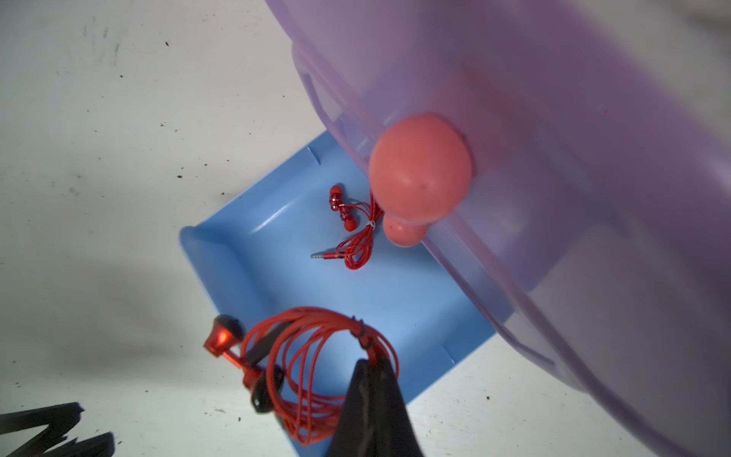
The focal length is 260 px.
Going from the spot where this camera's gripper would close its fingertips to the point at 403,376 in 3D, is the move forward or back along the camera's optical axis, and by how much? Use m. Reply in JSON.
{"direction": "forward", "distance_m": 0.123}

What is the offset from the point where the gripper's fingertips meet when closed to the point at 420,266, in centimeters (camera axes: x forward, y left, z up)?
(14.7, -4.9, 1.6)

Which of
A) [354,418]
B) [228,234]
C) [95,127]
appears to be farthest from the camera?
[95,127]

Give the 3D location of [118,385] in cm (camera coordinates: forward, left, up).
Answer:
(23.5, 23.0, -13.6)

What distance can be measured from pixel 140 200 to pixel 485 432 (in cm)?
38.7

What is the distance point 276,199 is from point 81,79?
0.260 meters

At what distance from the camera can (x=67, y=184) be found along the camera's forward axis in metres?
0.266

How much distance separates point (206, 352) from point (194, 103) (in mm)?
238

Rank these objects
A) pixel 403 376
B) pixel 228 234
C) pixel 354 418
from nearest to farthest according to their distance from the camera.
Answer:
1. pixel 354 418
2. pixel 403 376
3. pixel 228 234

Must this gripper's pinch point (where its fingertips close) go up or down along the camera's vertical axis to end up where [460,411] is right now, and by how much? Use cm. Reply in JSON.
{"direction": "down", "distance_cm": 10.1}

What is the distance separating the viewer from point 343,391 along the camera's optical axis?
229 mm

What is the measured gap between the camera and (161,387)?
9.21 inches

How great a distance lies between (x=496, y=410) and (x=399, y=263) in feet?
0.477

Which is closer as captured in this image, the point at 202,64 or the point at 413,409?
the point at 413,409

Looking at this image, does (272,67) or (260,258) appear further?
(272,67)

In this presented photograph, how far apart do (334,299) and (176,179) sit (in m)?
0.200

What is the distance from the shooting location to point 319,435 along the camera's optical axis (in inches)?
4.10

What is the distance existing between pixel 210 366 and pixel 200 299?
58 mm

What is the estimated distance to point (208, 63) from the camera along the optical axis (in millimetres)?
283

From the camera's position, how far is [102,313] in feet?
0.806

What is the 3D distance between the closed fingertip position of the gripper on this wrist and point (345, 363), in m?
0.153

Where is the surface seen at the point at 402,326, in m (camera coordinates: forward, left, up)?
(0.235, -0.032, -0.085)

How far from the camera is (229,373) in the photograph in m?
0.234

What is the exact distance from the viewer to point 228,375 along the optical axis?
0.234 m

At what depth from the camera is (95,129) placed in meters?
0.275

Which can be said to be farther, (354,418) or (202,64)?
(202,64)

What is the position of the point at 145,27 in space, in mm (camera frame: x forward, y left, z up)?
(291, 254, 212)
